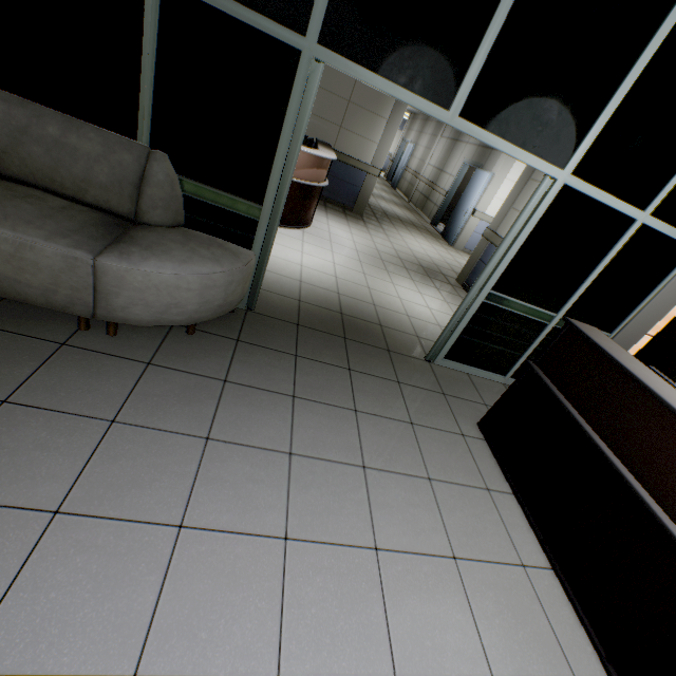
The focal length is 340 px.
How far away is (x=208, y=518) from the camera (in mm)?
1632

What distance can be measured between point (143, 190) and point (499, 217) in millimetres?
5851

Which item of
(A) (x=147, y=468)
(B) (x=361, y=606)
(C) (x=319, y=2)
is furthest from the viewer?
(C) (x=319, y=2)

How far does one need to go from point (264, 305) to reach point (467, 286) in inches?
179

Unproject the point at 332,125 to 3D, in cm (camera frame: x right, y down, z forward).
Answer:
(-13, -472, 750)

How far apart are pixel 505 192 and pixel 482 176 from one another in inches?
29.6

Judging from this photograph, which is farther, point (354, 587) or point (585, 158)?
point (585, 158)

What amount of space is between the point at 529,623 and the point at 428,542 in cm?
62

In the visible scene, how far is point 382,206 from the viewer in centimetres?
1109

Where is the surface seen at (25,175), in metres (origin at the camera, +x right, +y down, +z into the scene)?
(-2.05, -1.06, 2.21)

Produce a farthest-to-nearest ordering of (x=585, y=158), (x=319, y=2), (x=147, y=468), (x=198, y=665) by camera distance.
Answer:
(x=585, y=158) → (x=319, y=2) → (x=147, y=468) → (x=198, y=665)

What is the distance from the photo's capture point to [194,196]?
263 cm

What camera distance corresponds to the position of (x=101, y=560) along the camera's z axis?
1.36 m

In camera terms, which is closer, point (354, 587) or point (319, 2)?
point (354, 587)

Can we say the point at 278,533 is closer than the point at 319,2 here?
Yes

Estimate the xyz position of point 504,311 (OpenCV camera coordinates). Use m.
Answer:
(1.69, -0.27, 3.43)

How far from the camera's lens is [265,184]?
8.60 ft

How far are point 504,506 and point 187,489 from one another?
2.12 m

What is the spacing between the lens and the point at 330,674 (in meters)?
1.34

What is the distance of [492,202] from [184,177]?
29.1 ft

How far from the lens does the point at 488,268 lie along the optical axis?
123 inches

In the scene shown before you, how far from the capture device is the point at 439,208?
11.3 metres

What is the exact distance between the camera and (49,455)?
1591 mm
